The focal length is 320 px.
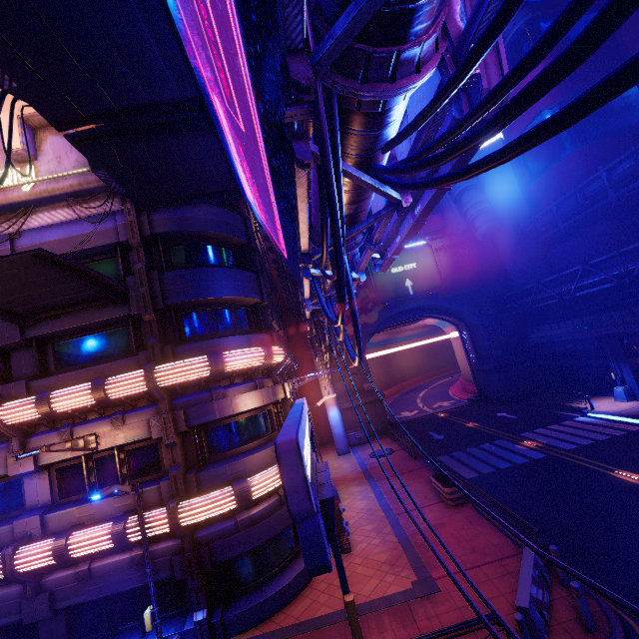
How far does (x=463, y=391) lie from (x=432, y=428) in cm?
1693

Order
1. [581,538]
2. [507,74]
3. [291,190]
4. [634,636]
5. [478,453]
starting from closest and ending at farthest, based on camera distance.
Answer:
[507,74] < [291,190] < [634,636] < [581,538] < [478,453]

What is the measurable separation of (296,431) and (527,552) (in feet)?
35.6

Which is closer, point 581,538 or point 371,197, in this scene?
point 371,197

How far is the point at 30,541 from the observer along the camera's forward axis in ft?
35.3

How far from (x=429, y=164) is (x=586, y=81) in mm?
39828

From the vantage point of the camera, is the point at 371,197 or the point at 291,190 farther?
the point at 371,197

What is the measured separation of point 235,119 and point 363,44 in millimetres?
3527

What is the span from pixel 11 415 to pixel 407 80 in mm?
14739

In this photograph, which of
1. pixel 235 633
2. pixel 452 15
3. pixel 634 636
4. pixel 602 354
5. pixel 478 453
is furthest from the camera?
pixel 602 354

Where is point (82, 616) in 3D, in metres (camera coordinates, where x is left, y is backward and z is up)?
(8.36, -11.27, -10.47)

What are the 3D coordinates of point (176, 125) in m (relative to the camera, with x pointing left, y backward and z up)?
(4.13, -9.22, 5.60)

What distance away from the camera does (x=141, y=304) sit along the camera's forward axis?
39.6 ft

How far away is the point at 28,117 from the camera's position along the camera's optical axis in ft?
38.4

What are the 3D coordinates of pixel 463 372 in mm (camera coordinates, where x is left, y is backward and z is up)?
(-20236, -44812, -7492)

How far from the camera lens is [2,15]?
19.6 feet

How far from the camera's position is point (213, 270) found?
1337cm

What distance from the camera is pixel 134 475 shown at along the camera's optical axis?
12047 millimetres

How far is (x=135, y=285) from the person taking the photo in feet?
40.5

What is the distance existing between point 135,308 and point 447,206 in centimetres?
3526

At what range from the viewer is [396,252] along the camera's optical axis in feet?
29.8

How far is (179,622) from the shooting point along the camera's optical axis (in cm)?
1097
